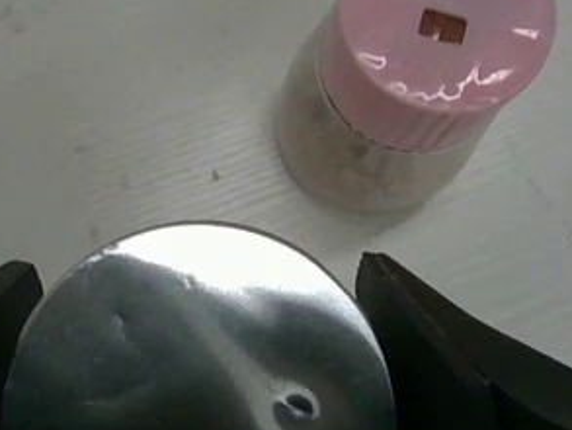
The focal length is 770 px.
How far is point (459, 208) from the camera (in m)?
0.263
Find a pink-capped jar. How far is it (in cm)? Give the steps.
Pixel: (438, 32)
Edge pixels: (329, 15), (496, 112)
Apparent size = √((496 - 329)² + (112 - 15)²) = 193 px
Physical size ≈ 4.1 cm
Distance = focal length × physical size / apparent size = 770 × 4.1 / 193 = 16.4 cm
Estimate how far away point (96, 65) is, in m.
0.274
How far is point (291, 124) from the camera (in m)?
0.253
